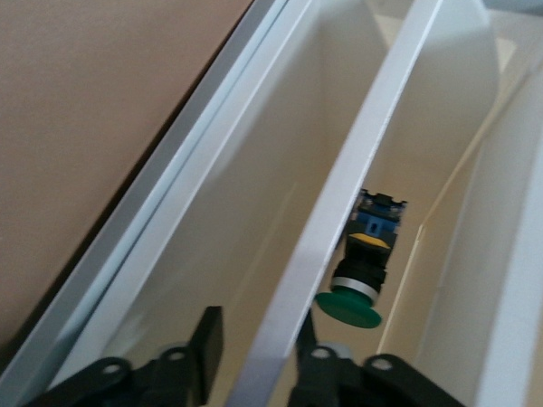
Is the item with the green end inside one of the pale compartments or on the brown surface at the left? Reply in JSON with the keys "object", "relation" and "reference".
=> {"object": "item with the green end", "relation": "in", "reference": "pale compartment"}
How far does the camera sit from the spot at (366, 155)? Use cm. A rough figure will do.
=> 14
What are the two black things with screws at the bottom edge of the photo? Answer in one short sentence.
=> They are the fingers of the gripper.
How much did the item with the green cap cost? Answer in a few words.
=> Can't tell from the photo.
